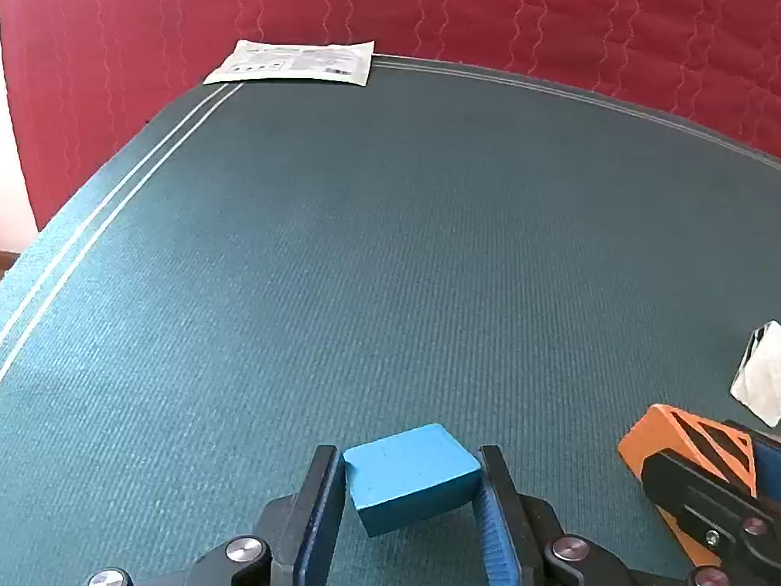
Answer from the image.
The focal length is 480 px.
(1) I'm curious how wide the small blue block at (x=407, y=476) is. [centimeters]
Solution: about 3.1 cm
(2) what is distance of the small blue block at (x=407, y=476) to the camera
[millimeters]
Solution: about 109 mm
